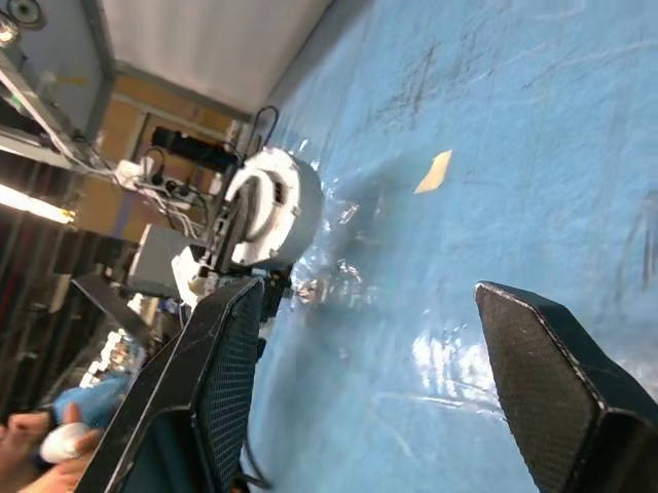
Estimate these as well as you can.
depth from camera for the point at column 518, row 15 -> Roughly 22.8 cm
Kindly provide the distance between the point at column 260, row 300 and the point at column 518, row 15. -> Roughly 23.1 cm
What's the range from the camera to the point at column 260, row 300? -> Roughly 10.3 cm
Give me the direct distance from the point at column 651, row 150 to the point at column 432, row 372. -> Roughly 12.9 cm
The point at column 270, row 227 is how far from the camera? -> Roughly 29.4 cm
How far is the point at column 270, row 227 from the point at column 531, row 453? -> Roughly 23.7 cm
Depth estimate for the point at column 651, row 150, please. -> Roughly 13.9 cm
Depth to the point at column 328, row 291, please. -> Roughly 33.5 cm
